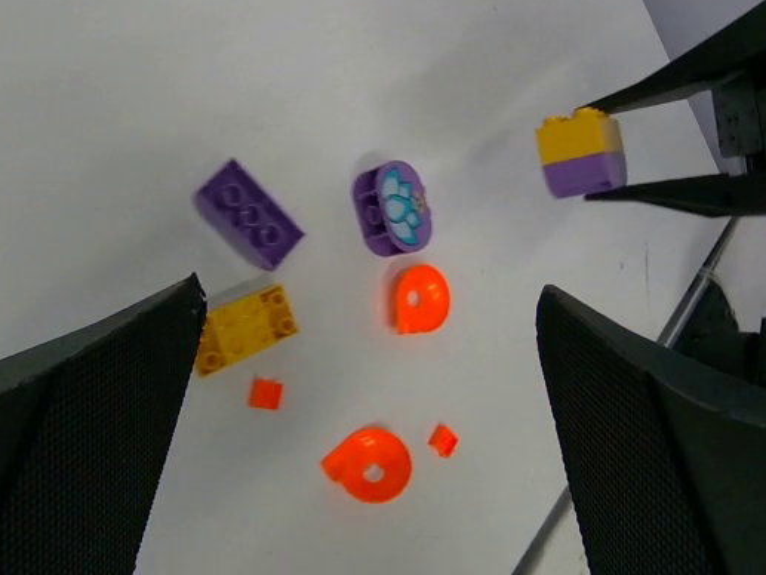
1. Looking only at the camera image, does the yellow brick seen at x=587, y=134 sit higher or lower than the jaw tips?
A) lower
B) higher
B)
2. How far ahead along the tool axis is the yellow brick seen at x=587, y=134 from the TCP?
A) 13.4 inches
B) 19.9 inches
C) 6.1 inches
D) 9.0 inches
C)
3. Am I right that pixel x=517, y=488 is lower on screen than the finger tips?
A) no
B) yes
B)
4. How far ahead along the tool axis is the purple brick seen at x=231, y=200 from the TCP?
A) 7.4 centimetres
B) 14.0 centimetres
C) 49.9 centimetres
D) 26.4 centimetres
B)
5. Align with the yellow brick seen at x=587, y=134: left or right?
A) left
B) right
B)
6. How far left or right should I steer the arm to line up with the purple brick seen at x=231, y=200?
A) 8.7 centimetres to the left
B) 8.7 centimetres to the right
A)
